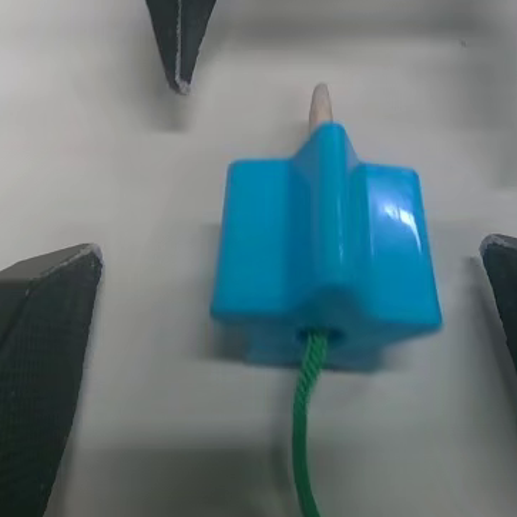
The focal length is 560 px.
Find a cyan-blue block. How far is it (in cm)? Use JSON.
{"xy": [322, 234], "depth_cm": 7.7}
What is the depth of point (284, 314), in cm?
7.7
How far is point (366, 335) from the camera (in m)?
0.082
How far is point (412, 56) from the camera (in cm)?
13.2
